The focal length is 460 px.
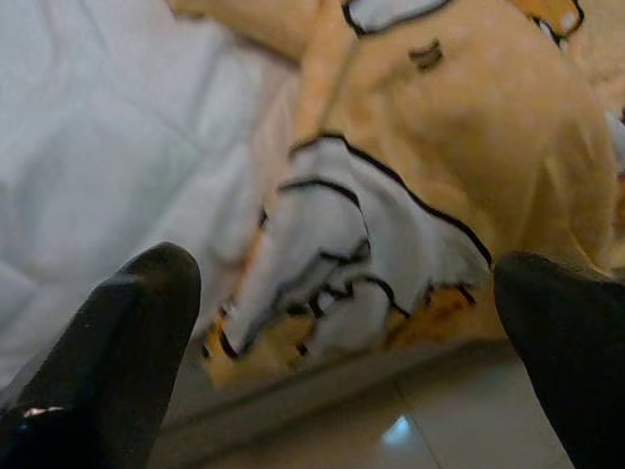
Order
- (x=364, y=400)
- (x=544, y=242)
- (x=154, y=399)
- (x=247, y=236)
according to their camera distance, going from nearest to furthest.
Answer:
(x=154, y=399) < (x=247, y=236) < (x=544, y=242) < (x=364, y=400)

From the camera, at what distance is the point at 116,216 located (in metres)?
0.254

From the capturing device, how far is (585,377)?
0.073 m

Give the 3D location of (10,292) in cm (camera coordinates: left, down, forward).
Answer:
(15.4, 3.0, 23.6)

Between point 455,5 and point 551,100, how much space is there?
0.312 ft

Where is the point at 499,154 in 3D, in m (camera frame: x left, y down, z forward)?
(-0.133, -0.056, 0.325)

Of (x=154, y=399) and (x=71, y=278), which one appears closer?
(x=154, y=399)

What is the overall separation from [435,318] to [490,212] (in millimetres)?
107

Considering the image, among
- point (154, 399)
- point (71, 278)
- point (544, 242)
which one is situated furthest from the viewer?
point (544, 242)

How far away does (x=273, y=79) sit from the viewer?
1.052 feet

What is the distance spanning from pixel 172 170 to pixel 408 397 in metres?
0.718

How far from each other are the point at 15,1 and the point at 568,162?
40.2 centimetres

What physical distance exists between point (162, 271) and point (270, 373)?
25.7 cm

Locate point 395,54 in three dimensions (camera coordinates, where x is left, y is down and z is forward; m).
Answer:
(-0.056, -0.120, 0.305)

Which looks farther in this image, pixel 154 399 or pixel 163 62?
pixel 163 62

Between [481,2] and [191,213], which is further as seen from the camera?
[481,2]

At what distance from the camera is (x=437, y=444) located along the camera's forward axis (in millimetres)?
825

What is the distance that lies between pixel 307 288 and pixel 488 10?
0.236 meters

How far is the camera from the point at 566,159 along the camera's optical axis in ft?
1.085

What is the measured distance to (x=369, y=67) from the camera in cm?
30.4

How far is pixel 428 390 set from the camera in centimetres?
86.2

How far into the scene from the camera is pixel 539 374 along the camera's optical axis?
0.287 feet

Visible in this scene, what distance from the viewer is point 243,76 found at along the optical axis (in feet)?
1.033
